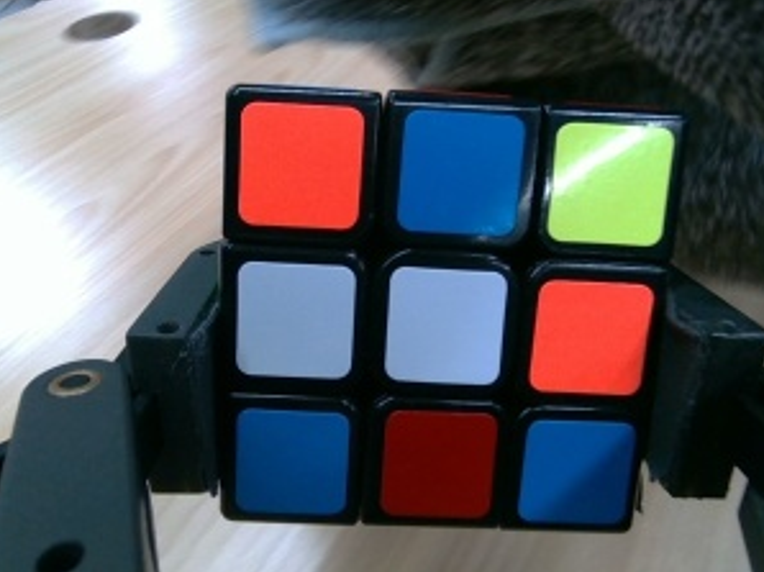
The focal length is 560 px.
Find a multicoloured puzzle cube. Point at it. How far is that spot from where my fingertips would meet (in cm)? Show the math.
Where the fingertips would meet: at (409, 298), depth: about 11.2 cm
Multicoloured puzzle cube: at (447, 221), depth: about 7.8 cm
Ahead = object depth - fingertip depth = 7.8 - 11.2 = -3.4 cm
Right of the fingertips: about 0.2 cm
Down from the fingertips: about -1.3 cm
Straight-line distance = sqrt(ahead^2 + right^2 + down^2) = sqrt((-3.4)^2 + 0.2^2 + (-1.3)^2) = 3.6 cm
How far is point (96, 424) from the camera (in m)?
0.062
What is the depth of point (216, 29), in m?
0.364
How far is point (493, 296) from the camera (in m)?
0.078
